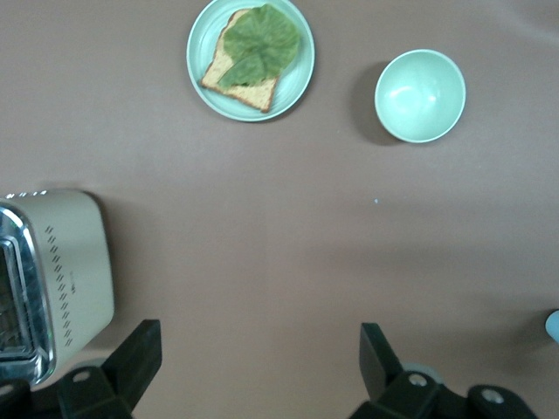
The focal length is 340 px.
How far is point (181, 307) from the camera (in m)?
0.606
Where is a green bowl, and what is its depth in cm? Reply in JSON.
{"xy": [420, 93], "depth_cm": 54.1}
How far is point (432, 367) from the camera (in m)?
0.618
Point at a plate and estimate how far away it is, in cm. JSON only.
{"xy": [216, 13], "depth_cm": 52.5}
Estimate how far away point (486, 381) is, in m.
0.621
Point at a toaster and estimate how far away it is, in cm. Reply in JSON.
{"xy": [57, 300], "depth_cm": 44.1}
